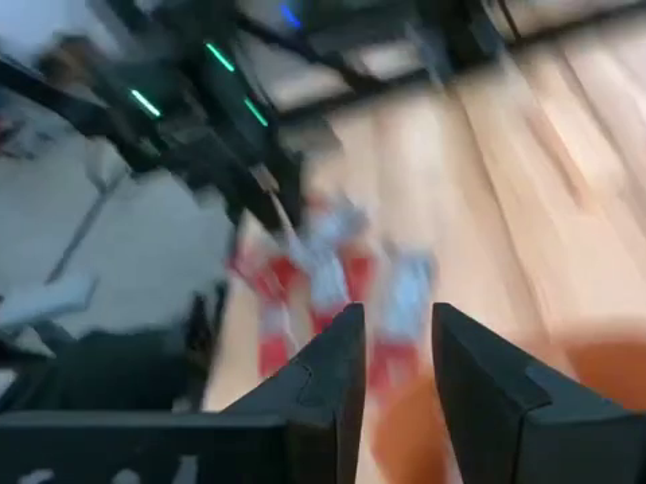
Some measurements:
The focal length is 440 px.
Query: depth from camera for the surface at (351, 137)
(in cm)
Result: 68.7 centimetres
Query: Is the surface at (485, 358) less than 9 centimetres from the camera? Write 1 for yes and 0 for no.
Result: 1
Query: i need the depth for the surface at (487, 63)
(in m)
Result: 0.661 metres
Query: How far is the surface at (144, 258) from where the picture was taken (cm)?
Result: 219.8 centimetres
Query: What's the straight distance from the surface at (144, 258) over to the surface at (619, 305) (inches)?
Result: 85.0 inches
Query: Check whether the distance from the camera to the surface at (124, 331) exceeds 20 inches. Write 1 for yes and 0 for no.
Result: 1
